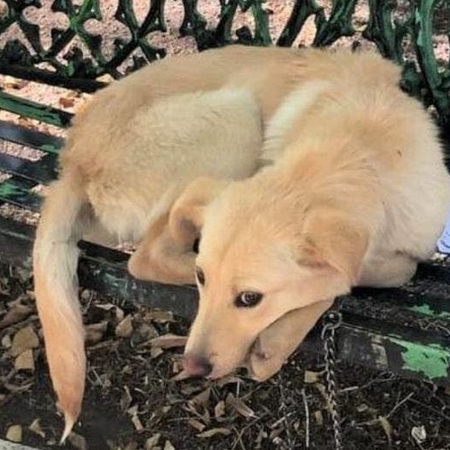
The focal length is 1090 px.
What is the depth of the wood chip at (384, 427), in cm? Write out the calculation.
Edges: (380, 416), (392, 440)
Real size ≈ 8.2 cm
Apparent size = √((392 − 380)² + (440 − 416)²) = 27 px
Depth = focal length × real size / apparent size = 1090 × 8.2 / 27 = 331.0 cm
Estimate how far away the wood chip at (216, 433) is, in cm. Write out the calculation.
Edges: (196, 435), (230, 430)
Real size ≈ 10.4 cm
Apparent size = √((230 − 196)² + (435 − 430)²) = 34 px
Depth = focal length × real size / apparent size = 1090 × 10.4 / 34 = 333.4 cm
